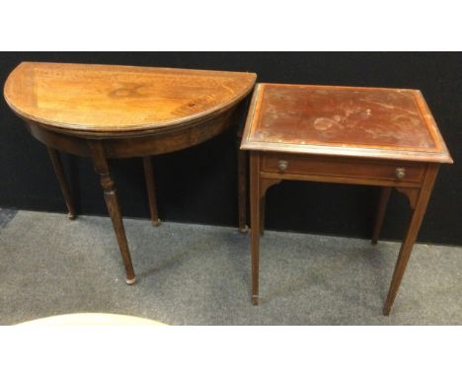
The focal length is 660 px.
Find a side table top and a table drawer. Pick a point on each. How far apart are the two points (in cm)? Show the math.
Side table top: at (120, 96), depth ≈ 216.6 cm
Table drawer: at (343, 168), depth ≈ 200.2 cm
Difference across the image ≈ 74.2 cm
Depth difference = 216.6 − 200.2 = 16.4 cm
Straight-line distance = √(difference across the image² + depth difference²) = √(74.2² + 16.4²) = 76.0 cm
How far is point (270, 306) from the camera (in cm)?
243.6
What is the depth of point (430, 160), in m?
1.912
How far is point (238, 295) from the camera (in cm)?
248.3
